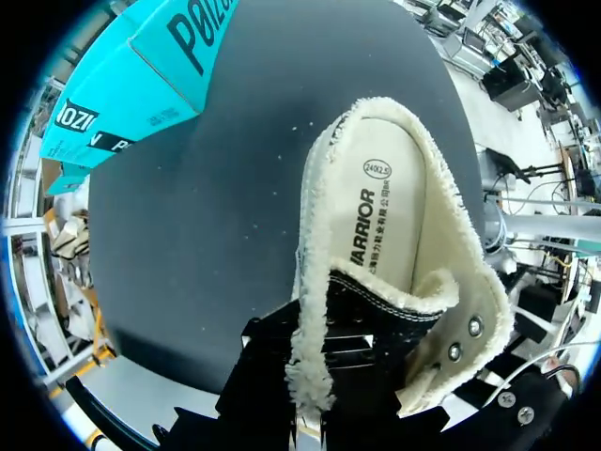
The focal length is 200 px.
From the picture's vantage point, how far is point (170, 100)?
14.2 cm

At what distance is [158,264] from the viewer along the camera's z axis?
0.653ft

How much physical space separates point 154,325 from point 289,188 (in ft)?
0.896

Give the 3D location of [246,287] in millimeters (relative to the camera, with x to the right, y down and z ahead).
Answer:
(-66, 61, 205)

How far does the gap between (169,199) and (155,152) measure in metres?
0.076

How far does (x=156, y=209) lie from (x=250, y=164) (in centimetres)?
13.6

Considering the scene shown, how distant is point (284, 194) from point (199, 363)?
25.9cm

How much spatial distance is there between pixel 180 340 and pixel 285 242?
207 millimetres

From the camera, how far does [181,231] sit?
199 mm

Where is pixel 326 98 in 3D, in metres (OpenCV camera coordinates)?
(0.024, -0.162, 0.201)

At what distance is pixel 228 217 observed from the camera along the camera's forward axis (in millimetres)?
202

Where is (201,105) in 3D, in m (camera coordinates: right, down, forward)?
(-0.135, -0.162, 0.191)

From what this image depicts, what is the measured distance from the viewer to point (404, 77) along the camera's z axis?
20.5 cm

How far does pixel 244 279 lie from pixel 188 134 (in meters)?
0.191

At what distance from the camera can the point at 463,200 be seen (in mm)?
214

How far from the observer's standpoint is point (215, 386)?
20.8cm

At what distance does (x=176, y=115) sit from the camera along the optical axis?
0.174 meters

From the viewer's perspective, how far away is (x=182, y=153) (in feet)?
0.643
